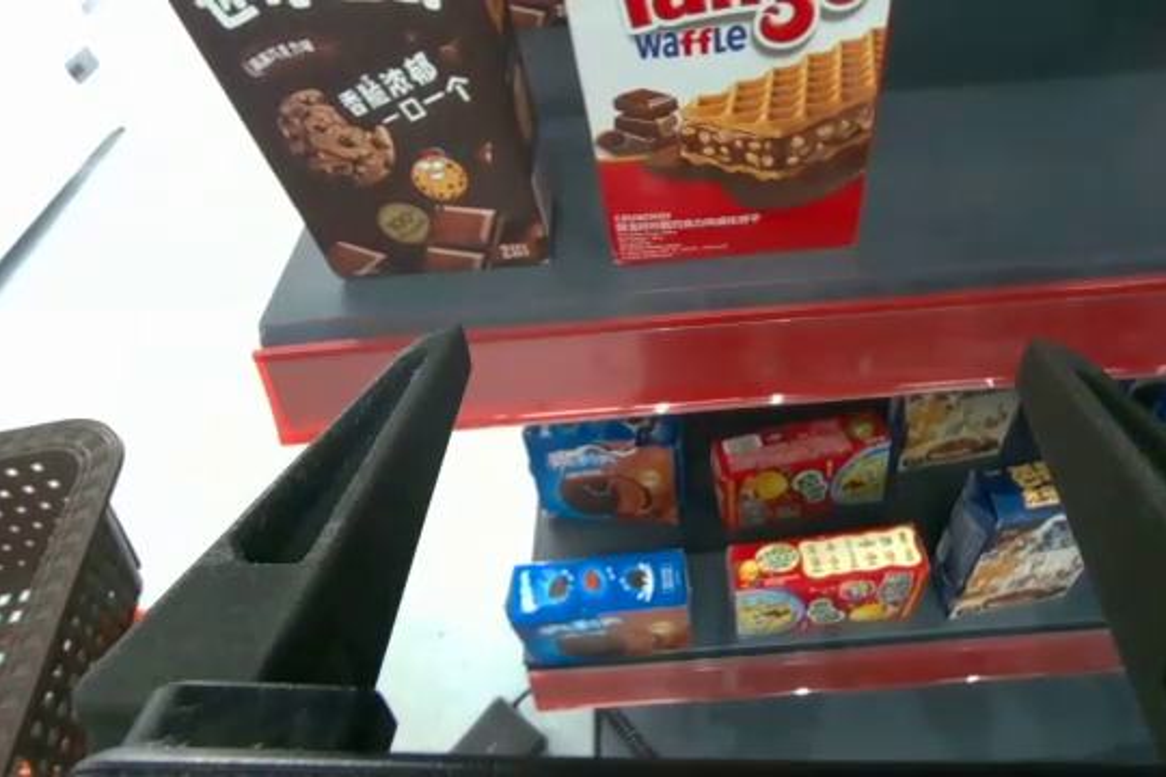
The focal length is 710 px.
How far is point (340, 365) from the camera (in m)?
0.264
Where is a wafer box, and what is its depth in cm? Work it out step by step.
Position in the image: (730, 98)
Edge pixels: (592, 131), (873, 131)
Span in the image = 873 - 592 = 281 px
Real span ≈ 9.4 cm
Depth = focal length × real span / span in the image = 710 × 9.4 / 281 = 23.8 cm
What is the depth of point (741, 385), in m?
0.272
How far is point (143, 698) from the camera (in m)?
0.064
